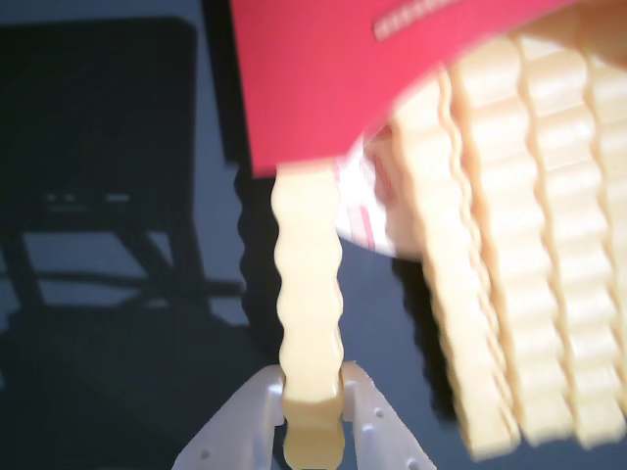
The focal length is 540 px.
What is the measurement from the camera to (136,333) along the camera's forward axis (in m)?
0.137

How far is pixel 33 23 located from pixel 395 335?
143 mm

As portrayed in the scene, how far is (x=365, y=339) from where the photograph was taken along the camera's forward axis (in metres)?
0.142

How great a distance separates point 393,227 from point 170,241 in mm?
57

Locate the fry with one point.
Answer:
(309, 295)

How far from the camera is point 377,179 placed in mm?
132

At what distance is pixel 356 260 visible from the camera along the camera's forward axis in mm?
138

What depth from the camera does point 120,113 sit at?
12.6 centimetres

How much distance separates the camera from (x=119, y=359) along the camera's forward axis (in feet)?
0.455

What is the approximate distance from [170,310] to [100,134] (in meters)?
0.051

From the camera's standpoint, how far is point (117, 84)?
4.92 inches

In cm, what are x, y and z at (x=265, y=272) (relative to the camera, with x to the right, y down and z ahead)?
(-2.2, 1.0, 13.2)

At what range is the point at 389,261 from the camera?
0.453ft

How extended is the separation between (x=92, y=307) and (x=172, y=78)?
2.68 inches

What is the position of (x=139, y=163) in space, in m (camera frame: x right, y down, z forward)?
(-0.055, -0.018, 0.128)
